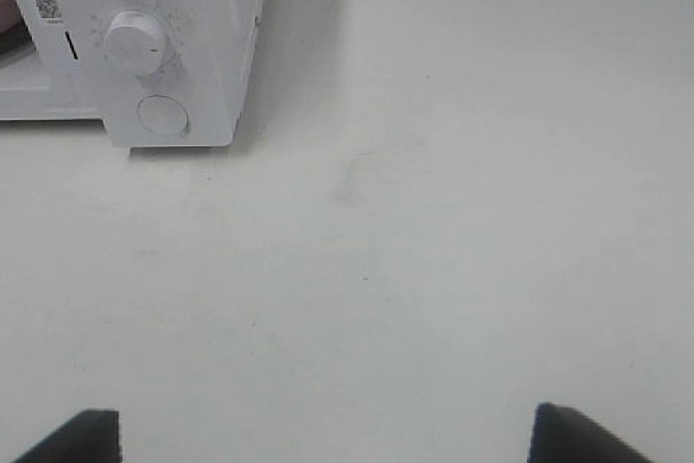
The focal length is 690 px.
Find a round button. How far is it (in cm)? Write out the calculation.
Pixel: (135, 42)
Edge pixels: (123, 69), (150, 16)
Apparent size = √((150 − 123)² + (69 − 16)²) = 59 px
Actual size ≈ 3.8 cm
Depth = focal length × actual size ÷ apparent size = 690 × 3.8 ÷ 59 = 44.4 cm
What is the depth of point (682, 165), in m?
0.51
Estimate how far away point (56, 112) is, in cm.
51.7
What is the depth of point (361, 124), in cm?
56.1
